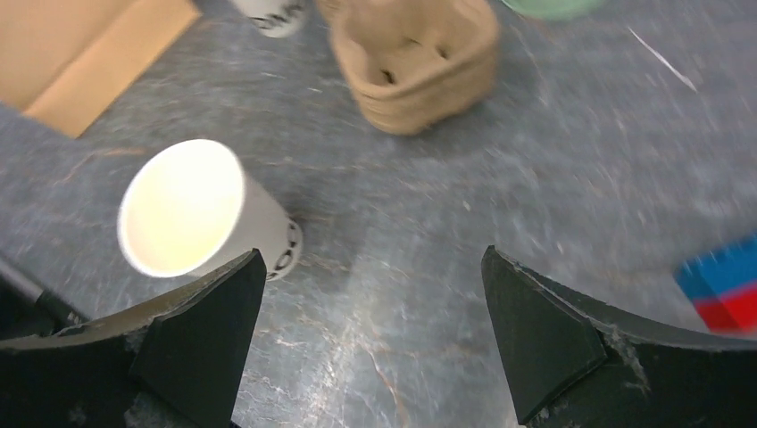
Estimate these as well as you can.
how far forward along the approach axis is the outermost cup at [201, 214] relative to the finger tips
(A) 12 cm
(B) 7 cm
B
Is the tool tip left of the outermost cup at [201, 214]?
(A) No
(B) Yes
A
